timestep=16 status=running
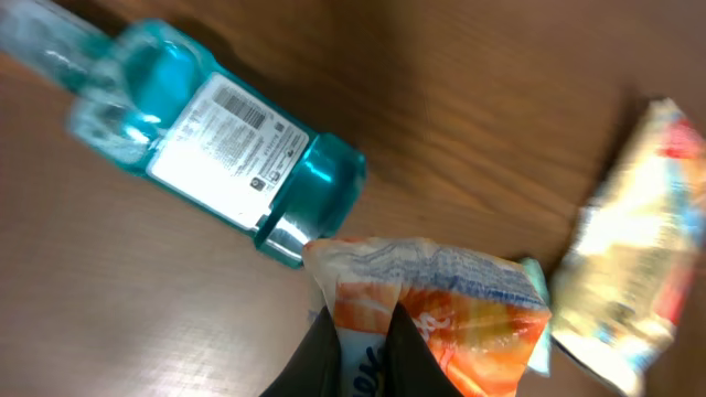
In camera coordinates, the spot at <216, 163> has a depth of 6.9 inches.
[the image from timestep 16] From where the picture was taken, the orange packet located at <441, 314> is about 3.7 inches away.
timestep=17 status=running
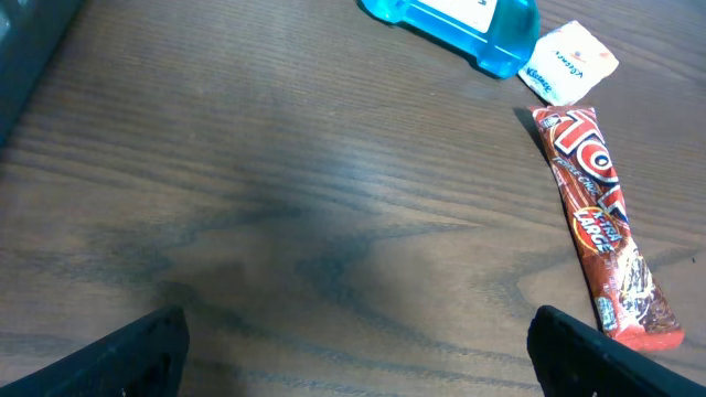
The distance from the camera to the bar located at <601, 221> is 9.1 inches.
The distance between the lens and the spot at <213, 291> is 6.6 inches.
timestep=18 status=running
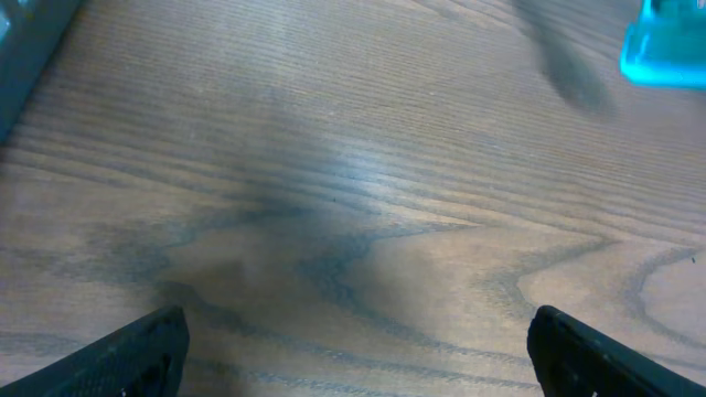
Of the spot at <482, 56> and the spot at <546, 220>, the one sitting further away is the spot at <482, 56>.
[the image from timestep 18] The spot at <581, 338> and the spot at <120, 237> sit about 7.1 inches from each other.
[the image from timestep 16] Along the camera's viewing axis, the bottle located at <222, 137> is 6.9 inches out.
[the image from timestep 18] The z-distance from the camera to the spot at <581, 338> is 2.9 inches.
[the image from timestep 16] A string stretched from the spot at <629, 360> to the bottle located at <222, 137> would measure 11.5 inches.
